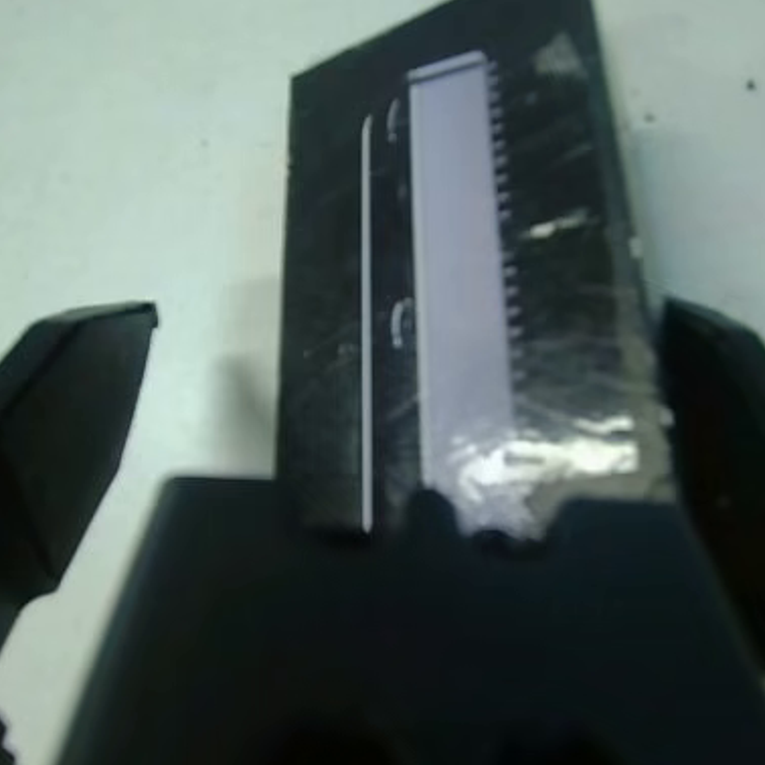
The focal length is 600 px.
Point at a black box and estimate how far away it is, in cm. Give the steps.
Position in the image: (468, 357)
Opposite edges: (283, 279), (632, 228)
Size in the image = √((632 − 283)² + (279 − 228)²) = 353 px
Real size ≈ 5.9 cm
Distance = focal length × real size / size in the image = 600 × 5.9 / 353 = 10.0 cm
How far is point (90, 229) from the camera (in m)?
0.141
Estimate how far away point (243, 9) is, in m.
0.147
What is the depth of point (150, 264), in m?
0.136
